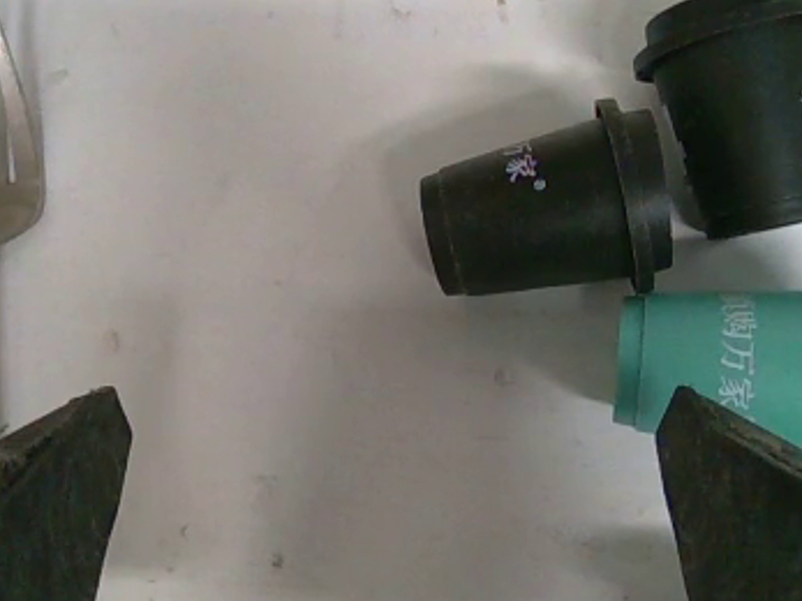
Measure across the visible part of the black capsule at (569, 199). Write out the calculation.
True span: about 4.3 cm
Opposite edges: (420, 207), (667, 194)
Apparent span = sqrt((667 - 420)^2 + (207 - 194)^2) = 247 px
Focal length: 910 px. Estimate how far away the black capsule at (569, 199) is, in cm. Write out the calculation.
Depth = focal length * true span / apparent span = 910 * 4.3 / 247 = 15.8 cm
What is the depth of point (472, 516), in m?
0.175
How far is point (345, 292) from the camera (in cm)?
18.8
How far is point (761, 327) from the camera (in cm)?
14.8
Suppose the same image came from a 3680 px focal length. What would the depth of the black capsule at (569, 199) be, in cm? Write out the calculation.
Depth = focal length * true span / apparent span = 3680 * 4.3 / 247 = 64.1 cm
